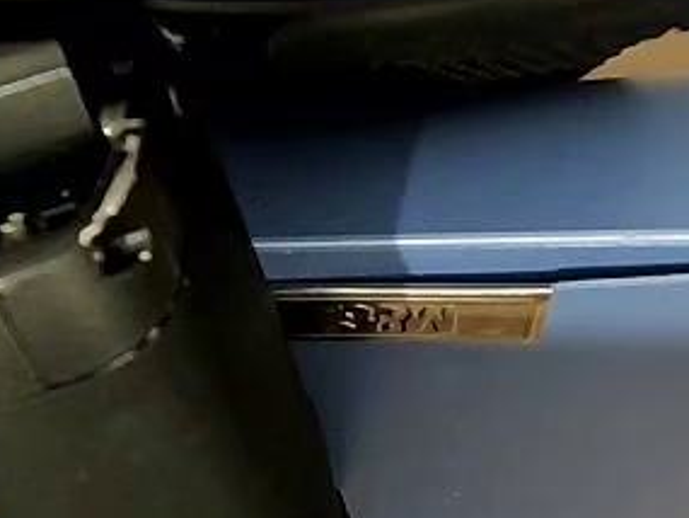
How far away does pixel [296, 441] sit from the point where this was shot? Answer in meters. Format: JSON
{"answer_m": 0.070}
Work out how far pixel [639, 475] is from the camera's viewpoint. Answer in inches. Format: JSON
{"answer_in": 4.4}
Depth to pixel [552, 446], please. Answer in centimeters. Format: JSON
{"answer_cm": 10.4}
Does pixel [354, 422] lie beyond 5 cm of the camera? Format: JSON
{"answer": true}
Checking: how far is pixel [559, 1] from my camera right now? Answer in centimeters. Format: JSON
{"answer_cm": 6.0}
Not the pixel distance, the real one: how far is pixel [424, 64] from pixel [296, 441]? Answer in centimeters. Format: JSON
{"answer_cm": 4.0}
